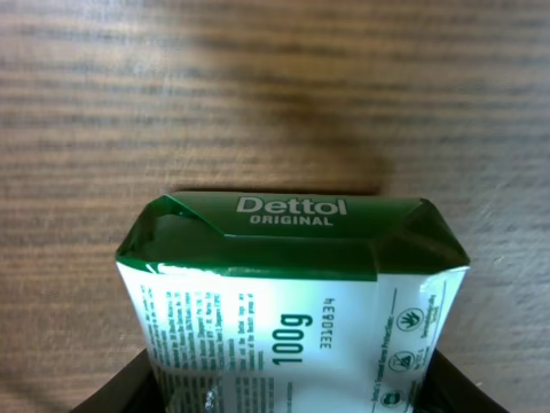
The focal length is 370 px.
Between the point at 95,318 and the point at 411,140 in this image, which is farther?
the point at 95,318

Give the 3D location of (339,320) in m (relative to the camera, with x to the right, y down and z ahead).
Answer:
(0.010, 0.018, 0.059)

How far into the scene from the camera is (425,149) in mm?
78

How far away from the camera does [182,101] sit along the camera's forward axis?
7.4 centimetres

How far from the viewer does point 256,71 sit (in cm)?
7.1

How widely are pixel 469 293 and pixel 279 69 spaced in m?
0.074

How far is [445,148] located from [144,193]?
0.066 metres

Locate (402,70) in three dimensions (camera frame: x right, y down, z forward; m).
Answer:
(0.025, -0.026, 0.071)

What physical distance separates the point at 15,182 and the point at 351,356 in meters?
0.077

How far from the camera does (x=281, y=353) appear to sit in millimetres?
63

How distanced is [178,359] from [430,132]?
0.215 feet

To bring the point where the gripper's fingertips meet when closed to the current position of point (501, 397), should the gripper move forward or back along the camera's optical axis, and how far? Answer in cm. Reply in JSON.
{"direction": "forward", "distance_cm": 2.0}

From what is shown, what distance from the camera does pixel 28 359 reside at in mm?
105

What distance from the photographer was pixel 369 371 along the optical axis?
0.208 feet

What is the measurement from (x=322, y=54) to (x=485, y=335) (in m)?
0.089

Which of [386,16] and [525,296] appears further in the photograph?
[525,296]

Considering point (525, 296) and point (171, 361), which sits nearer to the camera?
point (171, 361)

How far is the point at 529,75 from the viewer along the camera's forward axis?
0.071 metres

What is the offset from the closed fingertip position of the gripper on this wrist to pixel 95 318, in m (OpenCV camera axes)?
(-0.050, -0.005, 0.003)

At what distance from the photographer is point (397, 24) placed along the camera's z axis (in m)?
0.067

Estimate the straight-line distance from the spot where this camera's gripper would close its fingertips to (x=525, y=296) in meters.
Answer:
0.064

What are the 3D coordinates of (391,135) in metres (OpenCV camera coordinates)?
(0.024, -0.015, 0.077)

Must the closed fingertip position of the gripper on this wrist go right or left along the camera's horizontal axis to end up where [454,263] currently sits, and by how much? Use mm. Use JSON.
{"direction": "right", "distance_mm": 24}

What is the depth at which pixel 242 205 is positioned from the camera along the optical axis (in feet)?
0.226

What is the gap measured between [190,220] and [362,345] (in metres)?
0.036
